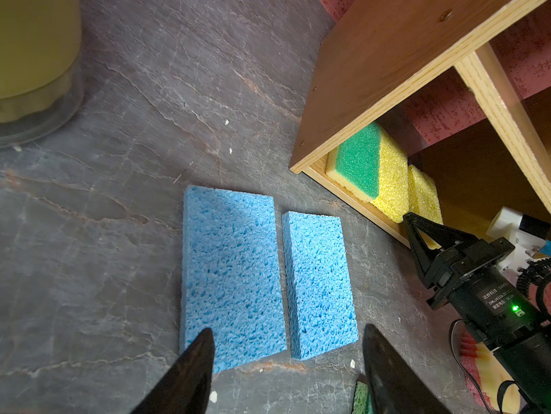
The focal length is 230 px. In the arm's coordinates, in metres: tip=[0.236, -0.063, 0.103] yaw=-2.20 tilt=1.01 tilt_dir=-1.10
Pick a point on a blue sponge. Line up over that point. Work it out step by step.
Blue sponge: pixel (230, 276)
Spot straight below the gripper: (205, 327)
Error right in the image ≈ 0.009 m
Error up in the image ≈ 0.032 m
Image right, in the arm's axes = (cos(yaw), sin(yaw)) = (cos(-2.20), sin(-2.20)) = (-0.589, -0.808)
Image up, in the arm's axes = (-sin(yaw), cos(yaw)) = (0.808, -0.589)
Move = error right * image right + error up * image up = 0.009 * (-0.589, -0.808) + 0.032 * (0.808, -0.589) = (0.021, -0.026) m
New position = tip + move = (0.236, -0.063) + (0.021, -0.026) = (0.257, -0.089) m
Length of the move = sqrt(0.021^2 + (-0.026)^2) = 0.033 m
Lined up before moving (within 0.02 m)? 0.033 >= 0.02, so no
